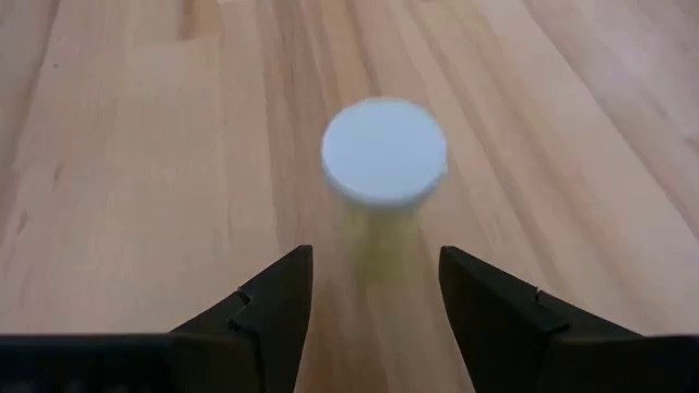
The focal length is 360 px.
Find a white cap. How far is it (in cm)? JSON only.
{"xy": [384, 143], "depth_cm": 7.5}
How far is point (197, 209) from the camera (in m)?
0.140
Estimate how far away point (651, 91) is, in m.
0.155
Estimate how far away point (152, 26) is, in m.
0.194
